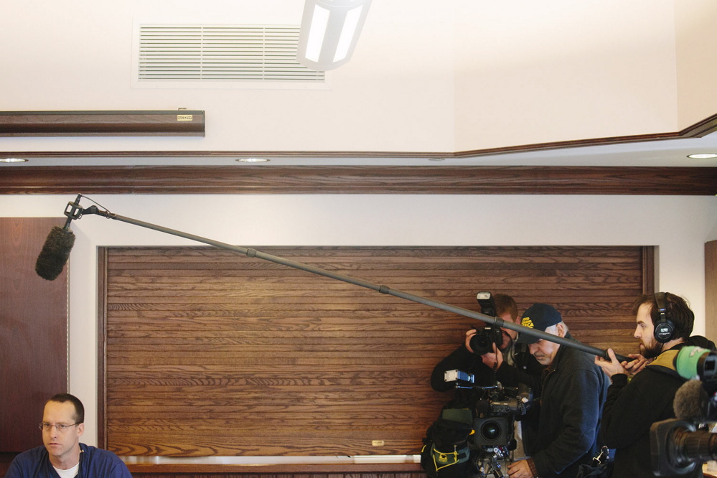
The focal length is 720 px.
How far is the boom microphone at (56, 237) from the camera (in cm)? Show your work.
Edges: (81, 195), (43, 278)
Physical size parallel to the image plane ≈ 32.9 cm
Size in the image = sqrt((81 - 43)^2 + (278 - 195)^2) = 91 px
Distance from the camera = focal length * physical size / size in the image = 720 * 32.9 / 91 = 260.3 cm
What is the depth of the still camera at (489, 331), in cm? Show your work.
Edges: (486, 291), (485, 353)
Physical size parallel to the image plane ≈ 32.0 cm
Size in the image = sqrt((486 - 485)^2 + (353 - 291)^2) = 62 px
Distance from the camera = focal length * physical size / size in the image = 720 * 32.0 / 62 = 371.6 cm
